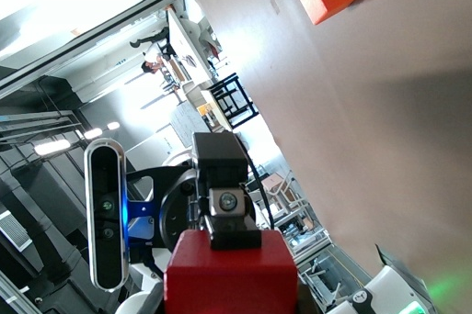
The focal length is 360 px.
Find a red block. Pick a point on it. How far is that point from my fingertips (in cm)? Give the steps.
Where the fingertips would meet: at (235, 302), depth ≈ 16.4 cm
Red block: at (229, 299), depth ≈ 13.1 cm
Ahead = object depth - fingertip depth = 13.1 - 16.4 = -3.3 cm
Right of the fingertips ≈ 0.0 cm
Down from the fingertips ≈ -1.3 cm
Total distance = √(ahead² + right² + down²) = √((-3.3)² + 0.0² + (-1.3)²) = 3.5 cm
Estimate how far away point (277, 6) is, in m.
0.65
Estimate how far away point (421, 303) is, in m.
0.82
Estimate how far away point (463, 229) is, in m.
0.49
